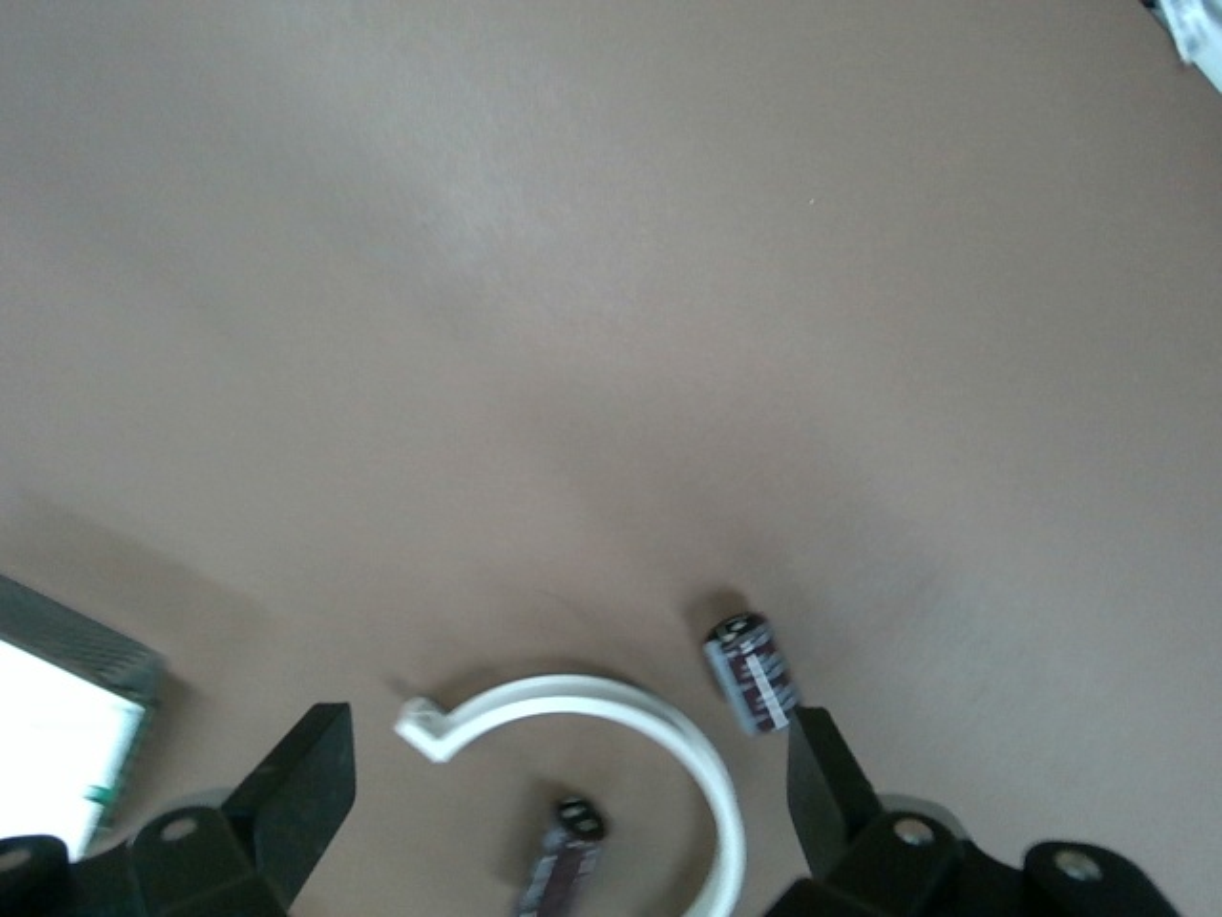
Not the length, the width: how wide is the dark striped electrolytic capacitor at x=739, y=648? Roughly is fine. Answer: Approx. 29 mm
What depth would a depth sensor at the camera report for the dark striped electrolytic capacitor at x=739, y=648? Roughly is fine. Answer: Approx. 324 mm
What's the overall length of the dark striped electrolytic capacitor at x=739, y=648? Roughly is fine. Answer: Approx. 53 mm
